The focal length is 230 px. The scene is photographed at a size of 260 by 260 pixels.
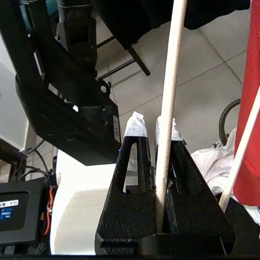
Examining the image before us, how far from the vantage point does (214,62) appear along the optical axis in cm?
120.9

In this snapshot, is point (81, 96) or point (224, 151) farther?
point (224, 151)

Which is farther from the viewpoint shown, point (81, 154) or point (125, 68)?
point (125, 68)

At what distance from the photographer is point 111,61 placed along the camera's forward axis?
64.11 inches

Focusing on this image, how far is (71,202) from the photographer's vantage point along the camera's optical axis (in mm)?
287

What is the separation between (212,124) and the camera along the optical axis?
1023mm

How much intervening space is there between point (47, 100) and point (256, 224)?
1.558 ft

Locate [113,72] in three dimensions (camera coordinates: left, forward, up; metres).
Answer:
(0.102, 1.433, 0.352)

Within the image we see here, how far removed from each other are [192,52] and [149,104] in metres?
0.389

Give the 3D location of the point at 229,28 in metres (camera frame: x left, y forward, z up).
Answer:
(-0.552, 1.290, 0.564)

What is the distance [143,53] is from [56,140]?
141.8 centimetres

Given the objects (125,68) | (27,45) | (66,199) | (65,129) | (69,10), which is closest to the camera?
(27,45)

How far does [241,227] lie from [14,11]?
53.0cm

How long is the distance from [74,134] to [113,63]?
144.7 cm

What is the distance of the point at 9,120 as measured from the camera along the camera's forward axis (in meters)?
1.430

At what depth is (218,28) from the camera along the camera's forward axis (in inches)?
52.36

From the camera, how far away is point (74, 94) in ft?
0.996

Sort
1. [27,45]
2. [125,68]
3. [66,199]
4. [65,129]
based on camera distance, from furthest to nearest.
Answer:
[125,68] → [66,199] → [65,129] → [27,45]

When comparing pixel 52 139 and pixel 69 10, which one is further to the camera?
pixel 69 10

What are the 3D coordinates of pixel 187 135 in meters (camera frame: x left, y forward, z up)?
(-0.260, 1.062, -0.027)

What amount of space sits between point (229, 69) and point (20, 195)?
1064 mm

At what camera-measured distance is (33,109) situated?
0.655ft

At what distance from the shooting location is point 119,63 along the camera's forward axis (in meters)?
1.570
